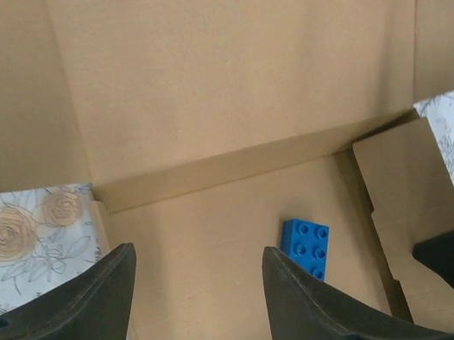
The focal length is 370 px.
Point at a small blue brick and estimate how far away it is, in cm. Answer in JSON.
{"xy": [305, 236], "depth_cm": 28.9}
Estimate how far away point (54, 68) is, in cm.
19.0
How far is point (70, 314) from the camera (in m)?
0.080
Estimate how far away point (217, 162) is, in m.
0.255
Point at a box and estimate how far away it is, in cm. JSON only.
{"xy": [192, 102], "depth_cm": 22.8}
